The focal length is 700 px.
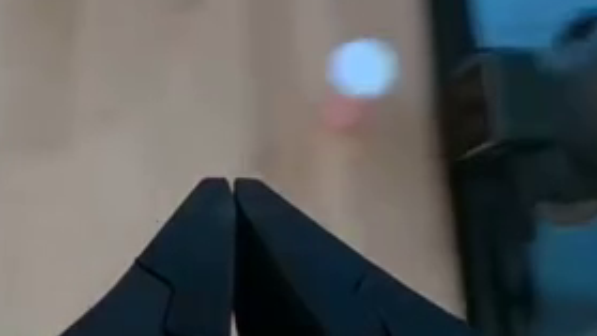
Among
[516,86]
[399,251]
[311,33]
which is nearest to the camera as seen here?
[516,86]

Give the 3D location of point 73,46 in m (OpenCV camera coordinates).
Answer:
(-0.125, -0.068, 0.369)

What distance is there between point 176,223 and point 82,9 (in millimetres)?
322

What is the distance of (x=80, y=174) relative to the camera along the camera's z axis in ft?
1.149

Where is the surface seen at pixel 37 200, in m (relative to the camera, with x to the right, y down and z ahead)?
(-0.135, 0.018, 0.344)

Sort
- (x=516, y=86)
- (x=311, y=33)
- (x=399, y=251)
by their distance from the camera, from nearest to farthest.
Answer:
(x=516, y=86) → (x=399, y=251) → (x=311, y=33)

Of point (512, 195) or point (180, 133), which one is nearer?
point (512, 195)

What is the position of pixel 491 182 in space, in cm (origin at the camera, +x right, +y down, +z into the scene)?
(8.8, 0.6, 35.1)

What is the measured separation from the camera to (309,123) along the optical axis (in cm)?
37.2

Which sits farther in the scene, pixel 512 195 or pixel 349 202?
pixel 349 202

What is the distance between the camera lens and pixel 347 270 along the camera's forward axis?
0.253 ft

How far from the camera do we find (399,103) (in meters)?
0.382

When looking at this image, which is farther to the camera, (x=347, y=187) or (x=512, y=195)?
(x=347, y=187)

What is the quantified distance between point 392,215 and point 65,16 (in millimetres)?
208

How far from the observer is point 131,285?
0.071m

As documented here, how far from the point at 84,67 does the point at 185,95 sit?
0.059 meters

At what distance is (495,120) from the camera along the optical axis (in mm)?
326

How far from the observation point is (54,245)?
0.339 m

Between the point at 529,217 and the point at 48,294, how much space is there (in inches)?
8.91

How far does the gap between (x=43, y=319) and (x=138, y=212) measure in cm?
6.9

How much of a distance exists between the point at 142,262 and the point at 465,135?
29.5 centimetres

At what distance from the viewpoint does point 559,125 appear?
0.335m

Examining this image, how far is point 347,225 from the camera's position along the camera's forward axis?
0.360 metres
